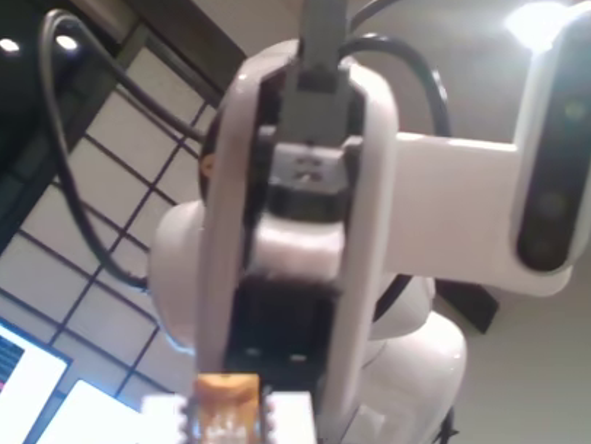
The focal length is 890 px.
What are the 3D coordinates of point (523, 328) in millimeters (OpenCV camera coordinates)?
(914, 427, 3650)

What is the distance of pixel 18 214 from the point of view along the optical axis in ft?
10.218

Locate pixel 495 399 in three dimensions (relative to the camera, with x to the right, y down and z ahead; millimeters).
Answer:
(771, 685, 3505)

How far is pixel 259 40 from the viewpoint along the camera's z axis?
3.475m

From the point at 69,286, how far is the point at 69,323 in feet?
0.451

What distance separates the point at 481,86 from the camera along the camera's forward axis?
315.8 centimetres

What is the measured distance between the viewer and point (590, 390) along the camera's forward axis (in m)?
3.304

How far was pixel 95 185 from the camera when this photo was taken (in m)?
3.346

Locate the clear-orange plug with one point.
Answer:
[223, 431]

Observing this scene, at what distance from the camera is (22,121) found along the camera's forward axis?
3.273 m

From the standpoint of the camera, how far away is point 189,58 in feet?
11.318

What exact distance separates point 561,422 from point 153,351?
1.499m

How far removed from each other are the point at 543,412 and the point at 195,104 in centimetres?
177.3

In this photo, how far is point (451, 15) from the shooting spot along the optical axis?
292.2 cm

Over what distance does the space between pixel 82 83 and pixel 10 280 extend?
79.9 cm
